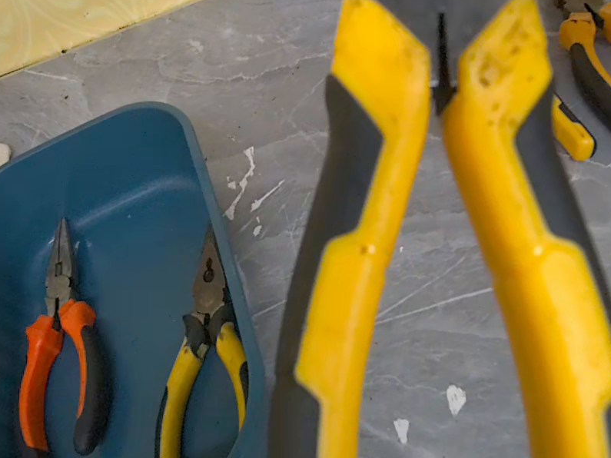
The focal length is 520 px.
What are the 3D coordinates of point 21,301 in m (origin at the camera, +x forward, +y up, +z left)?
(0.340, -0.044, 0.187)

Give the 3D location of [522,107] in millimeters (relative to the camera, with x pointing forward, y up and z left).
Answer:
(64, 14, -27)

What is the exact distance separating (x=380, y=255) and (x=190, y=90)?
406mm

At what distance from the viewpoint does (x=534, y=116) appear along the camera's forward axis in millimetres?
65

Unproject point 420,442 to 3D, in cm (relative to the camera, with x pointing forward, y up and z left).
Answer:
(24.6, -9.5, -5.5)

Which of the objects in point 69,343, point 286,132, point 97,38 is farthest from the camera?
point 97,38

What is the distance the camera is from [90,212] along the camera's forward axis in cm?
36.5

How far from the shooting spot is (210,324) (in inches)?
11.33

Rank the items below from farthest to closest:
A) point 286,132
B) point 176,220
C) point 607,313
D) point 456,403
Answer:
point 286,132, point 176,220, point 456,403, point 607,313

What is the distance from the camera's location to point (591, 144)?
29.1 centimetres

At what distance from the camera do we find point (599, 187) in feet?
0.96

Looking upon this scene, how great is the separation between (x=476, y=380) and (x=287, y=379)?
0.21 m

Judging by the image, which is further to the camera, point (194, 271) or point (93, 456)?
point (194, 271)

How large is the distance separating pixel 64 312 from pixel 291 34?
27.9 centimetres

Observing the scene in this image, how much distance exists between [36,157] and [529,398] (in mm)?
337

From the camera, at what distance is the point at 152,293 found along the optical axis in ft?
1.07

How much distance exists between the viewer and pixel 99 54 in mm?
509

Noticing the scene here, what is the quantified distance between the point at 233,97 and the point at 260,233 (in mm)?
137

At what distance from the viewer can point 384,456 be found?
0.25 meters

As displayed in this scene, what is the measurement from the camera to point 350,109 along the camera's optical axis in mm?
68

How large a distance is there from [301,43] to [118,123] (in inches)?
6.91

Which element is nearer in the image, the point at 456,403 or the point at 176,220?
the point at 456,403

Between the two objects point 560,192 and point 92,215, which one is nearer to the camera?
point 560,192
